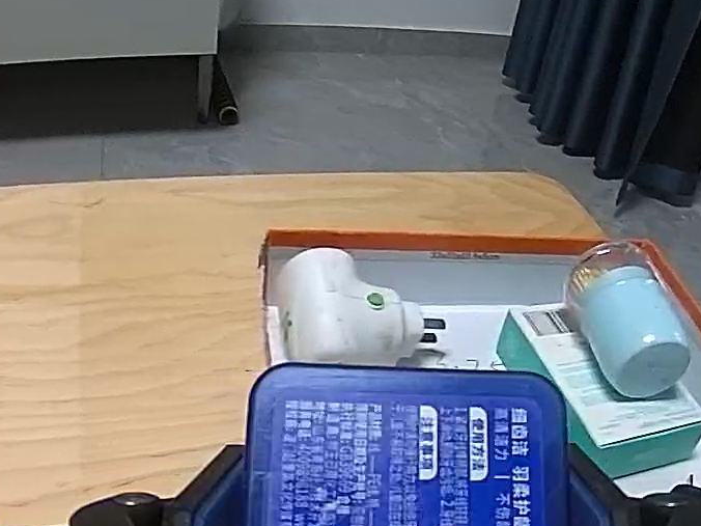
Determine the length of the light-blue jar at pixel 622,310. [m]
0.078 m
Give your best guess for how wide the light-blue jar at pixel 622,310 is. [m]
0.046 m
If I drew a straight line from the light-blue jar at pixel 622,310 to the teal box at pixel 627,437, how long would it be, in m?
0.059 m
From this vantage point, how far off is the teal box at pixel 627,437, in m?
0.332 m
